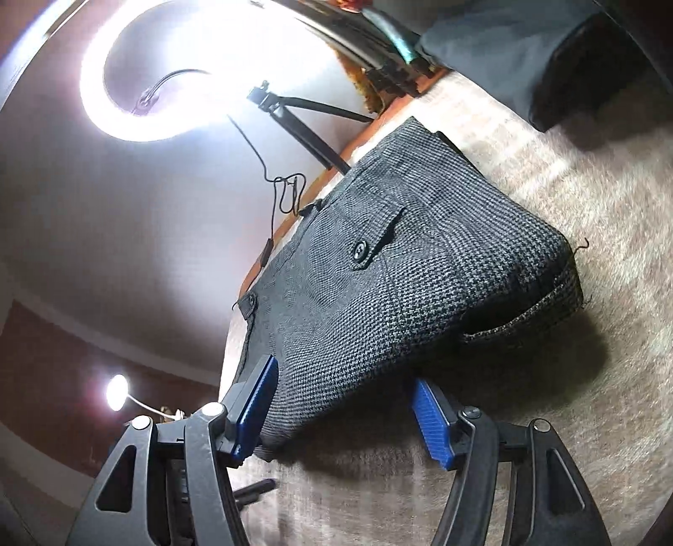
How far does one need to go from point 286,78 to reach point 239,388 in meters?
0.423

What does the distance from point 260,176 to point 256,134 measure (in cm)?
9.2

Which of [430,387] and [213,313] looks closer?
[430,387]

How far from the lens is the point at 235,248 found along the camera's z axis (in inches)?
24.30

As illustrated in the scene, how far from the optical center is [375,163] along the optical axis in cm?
20.9

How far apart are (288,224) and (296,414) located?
1.291 feet

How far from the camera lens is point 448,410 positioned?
7.7 centimetres

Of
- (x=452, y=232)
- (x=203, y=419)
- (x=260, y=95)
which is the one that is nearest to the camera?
(x=203, y=419)

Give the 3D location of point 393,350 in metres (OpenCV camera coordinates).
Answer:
(0.023, 0.026, 0.106)

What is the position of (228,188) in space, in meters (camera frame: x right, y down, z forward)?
(-0.224, -0.205, 0.462)

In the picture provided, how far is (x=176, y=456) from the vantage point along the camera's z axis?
0.060m

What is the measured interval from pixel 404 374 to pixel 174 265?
2.507 feet

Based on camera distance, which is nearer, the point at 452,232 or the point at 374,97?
the point at 452,232

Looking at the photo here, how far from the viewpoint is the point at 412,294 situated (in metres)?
0.109

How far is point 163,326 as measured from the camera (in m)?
0.992

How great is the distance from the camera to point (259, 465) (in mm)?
250

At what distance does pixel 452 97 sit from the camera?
0.670ft

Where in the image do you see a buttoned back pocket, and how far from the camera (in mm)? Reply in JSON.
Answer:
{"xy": [362, 250], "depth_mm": 196}

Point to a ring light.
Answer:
(139,76)
